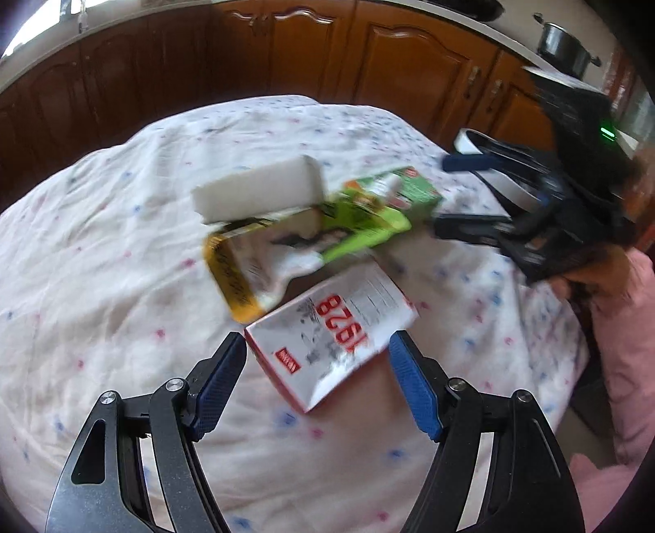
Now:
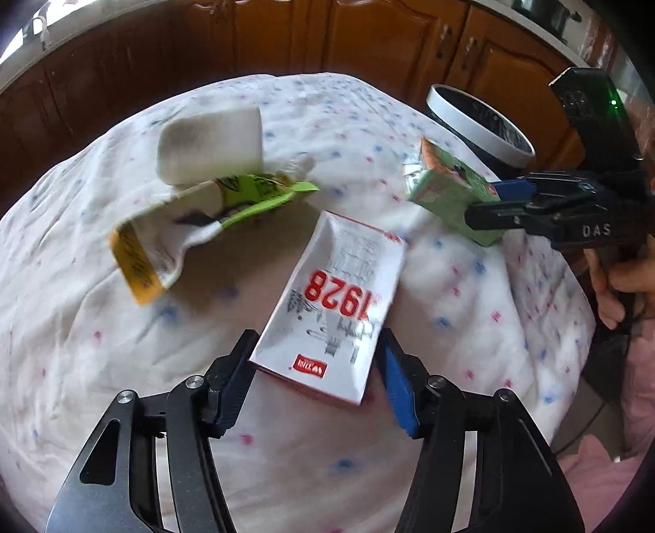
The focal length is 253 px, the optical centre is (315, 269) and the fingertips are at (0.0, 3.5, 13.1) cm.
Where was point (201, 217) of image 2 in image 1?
[296, 238]
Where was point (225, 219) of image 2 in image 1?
[324, 247]
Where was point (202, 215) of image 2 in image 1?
[298, 236]
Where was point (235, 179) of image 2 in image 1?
[332, 206]
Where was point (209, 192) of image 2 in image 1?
[307, 217]
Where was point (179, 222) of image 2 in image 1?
[276, 243]
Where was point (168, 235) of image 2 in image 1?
[265, 256]
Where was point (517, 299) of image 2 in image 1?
[525, 327]
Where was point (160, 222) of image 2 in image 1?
[257, 242]
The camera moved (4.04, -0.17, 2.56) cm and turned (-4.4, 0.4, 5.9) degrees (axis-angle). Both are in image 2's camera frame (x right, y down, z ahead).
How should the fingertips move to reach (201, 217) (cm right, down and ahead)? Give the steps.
Match in image 1: (296, 238)
Lens distortion: too large to triangulate
Depth by eye ≈ 12.2 cm
Right of the camera ≈ -6.0 cm
Down from the camera ≈ -2.7 cm
From the fingertips = (right, down, depth) − fingertips = (-6.0, -2.7, 12.2) − (0.0, 3.5, 13.1) = (-6.0, -6.2, -0.9) cm
Would the fingertips close on that exact spot? no
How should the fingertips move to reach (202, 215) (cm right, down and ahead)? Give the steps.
Match in image 1: (298, 236)
Lens distortion: too large to triangulate
Depth by eye ≈ 12.3 cm
Right of the camera ≈ -6.0 cm
Down from the camera ≈ -2.9 cm
From the fingertips = (right, down, depth) − fingertips = (-6.0, -2.9, 12.3) − (0.0, 3.5, 13.1) = (-6.0, -6.4, -0.8) cm
Would the fingertips close on that exact spot? no
